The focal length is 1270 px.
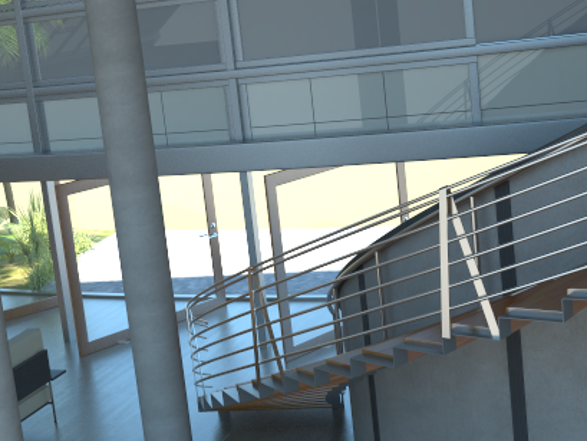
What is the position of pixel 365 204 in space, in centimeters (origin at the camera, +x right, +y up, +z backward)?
(77, 17, -1410)

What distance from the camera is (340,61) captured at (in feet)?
42.2

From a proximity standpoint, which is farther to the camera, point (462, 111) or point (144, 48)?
point (144, 48)

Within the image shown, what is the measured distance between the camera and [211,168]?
1333cm

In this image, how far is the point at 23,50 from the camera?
14184mm

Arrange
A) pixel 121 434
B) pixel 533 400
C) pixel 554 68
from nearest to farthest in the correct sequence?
pixel 533 400 → pixel 121 434 → pixel 554 68

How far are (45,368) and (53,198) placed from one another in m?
3.17

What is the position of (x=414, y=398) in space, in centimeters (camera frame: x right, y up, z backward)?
(85, -127, -919)

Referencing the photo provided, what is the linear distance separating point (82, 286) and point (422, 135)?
13.9 ft

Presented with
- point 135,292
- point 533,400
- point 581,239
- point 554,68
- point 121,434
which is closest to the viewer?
point 581,239

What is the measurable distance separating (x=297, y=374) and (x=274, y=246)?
16.5 ft

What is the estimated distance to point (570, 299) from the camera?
638 cm

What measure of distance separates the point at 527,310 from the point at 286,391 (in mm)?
1967

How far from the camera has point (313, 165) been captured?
12948 mm

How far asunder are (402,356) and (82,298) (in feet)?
24.8

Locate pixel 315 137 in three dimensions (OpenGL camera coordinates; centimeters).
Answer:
(21, 84, -1295)

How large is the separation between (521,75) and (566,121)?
651 millimetres

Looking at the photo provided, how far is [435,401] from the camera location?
29.4ft

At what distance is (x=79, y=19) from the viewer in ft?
45.5

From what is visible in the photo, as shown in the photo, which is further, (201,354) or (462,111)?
(201,354)

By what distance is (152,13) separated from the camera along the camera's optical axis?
1350 cm

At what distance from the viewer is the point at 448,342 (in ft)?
22.7

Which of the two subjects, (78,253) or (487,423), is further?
(78,253)
